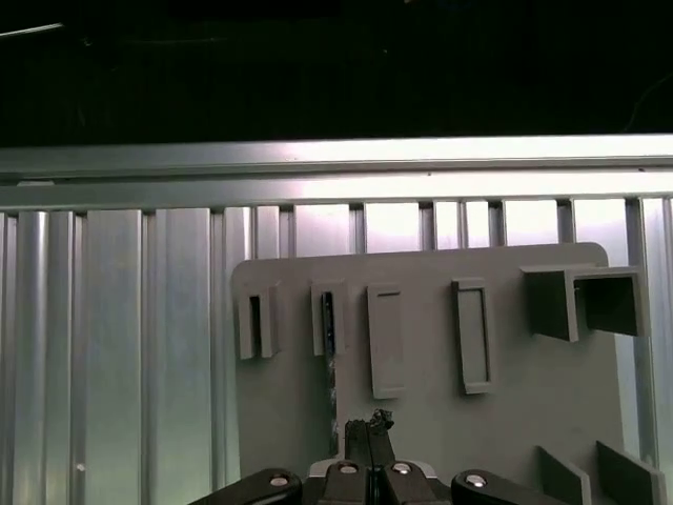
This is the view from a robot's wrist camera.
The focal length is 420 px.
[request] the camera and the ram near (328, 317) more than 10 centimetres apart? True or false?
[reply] true
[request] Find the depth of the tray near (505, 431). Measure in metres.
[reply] 0.224
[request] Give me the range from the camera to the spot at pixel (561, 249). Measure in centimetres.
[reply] 23.1
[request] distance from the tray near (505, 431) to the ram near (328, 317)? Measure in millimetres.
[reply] 117
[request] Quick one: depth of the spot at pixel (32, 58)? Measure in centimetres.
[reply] 97.5
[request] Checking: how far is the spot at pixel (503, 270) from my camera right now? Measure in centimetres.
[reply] 22.9
